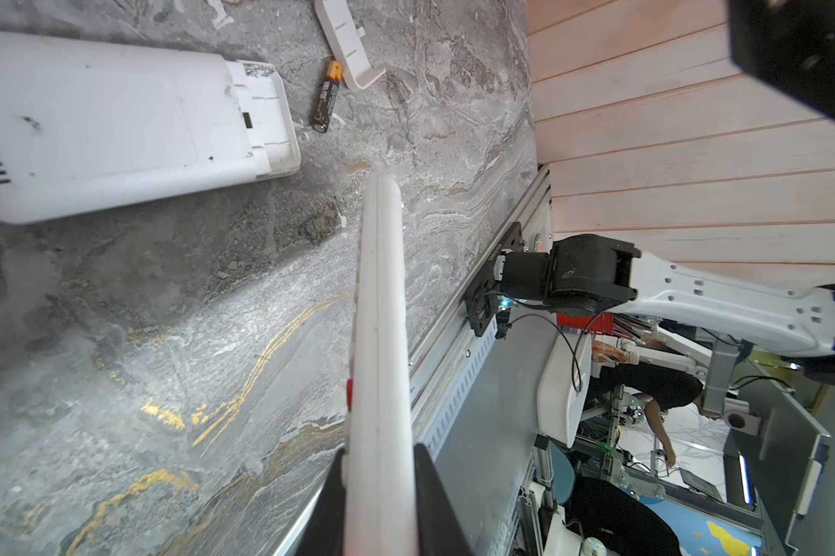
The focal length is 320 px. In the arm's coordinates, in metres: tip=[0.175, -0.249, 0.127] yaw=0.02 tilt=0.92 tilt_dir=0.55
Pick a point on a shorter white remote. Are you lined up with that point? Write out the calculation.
Shorter white remote: pixel (110, 126)
Going straight down, the gripper lands at: (214, 378)
Gap right in the picture ≈ -0.044 m
Gap up in the picture ≈ 0.105 m
Picture right, in the arm's axes = (cos(yaw), sin(yaw)) = (cos(0.02), sin(0.02)) = (1.000, 0.020)
Picture up, in the arm's axes = (-sin(yaw), cos(yaw)) = (-0.020, 1.000)
Move = gap right × picture right + gap up × picture up = -0.044 × (1.000, 0.020) + 0.105 × (-0.020, 1.000) = (-0.046, 0.104) m
New position = tip + move = (0.175, -0.249) + (-0.046, 0.104) = (0.129, -0.145) m
Distance to move = √((-0.046)² + 0.104²) = 0.114 m
Lined up (within 0.02 m)? 0.114 ≥ 0.02, so no
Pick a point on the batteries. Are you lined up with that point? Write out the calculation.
Batteries: pixel (326, 97)
Going straight down, the gripper lands at: (214, 378)
Gap right in the picture ≈ 0.065 m
Gap up in the picture ≈ 0.157 m
Picture right, in the arm's axes = (cos(yaw), sin(yaw)) = (cos(0.02), sin(0.02)) = (1.000, 0.020)
Picture up, in the arm's axes = (-sin(yaw), cos(yaw)) = (-0.020, 1.000)
Move = gap right × picture right + gap up × picture up = 0.065 × (1.000, 0.020) + 0.157 × (-0.020, 1.000) = (0.062, 0.158) m
New position = tip + move = (0.175, -0.249) + (0.062, 0.158) = (0.237, -0.091) m
Distance to move = √(0.062² + 0.158²) = 0.170 m
Lined up (within 0.02 m)? 0.170 ≥ 0.02, so no
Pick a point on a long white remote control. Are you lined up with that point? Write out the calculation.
Long white remote control: pixel (380, 311)
Going straight down, the gripper lands at: (214, 378)
Gap right in the picture ≈ 0.008 m
Gap up in the picture ≈ 0.043 m
Picture right, in the arm's axes = (cos(yaw), sin(yaw)) = (cos(0.02), sin(0.02)) = (1.000, 0.020)
Picture up, in the arm's axes = (-sin(yaw), cos(yaw)) = (-0.020, 1.000)
Move = gap right × picture right + gap up × picture up = 0.008 × (1.000, 0.020) + 0.043 × (-0.020, 1.000) = (0.007, 0.043) m
New position = tip + move = (0.175, -0.249) + (0.007, 0.043) = (0.182, -0.206) m
Distance to move = √(0.007² + 0.043²) = 0.044 m
Lined up (within 0.02 m)? 0.044 ≥ 0.02, so no
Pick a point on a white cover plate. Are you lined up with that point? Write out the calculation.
White cover plate: pixel (348, 39)
Going straight down, the gripper lands at: (214, 378)
Gap right in the picture ≈ 0.088 m
Gap up in the picture ≈ 0.204 m
Picture right, in the arm's axes = (cos(yaw), sin(yaw)) = (cos(0.02), sin(0.02)) = (1.000, 0.020)
Picture up, in the arm's axes = (-sin(yaw), cos(yaw)) = (-0.020, 1.000)
Move = gap right × picture right + gap up × picture up = 0.088 × (1.000, 0.020) + 0.204 × (-0.020, 1.000) = (0.084, 0.206) m
New position = tip + move = (0.175, -0.249) + (0.084, 0.206) = (0.259, -0.043) m
Distance to move = √(0.084² + 0.206²) = 0.222 m
Lined up (within 0.02 m)? 0.222 ≥ 0.02, so no
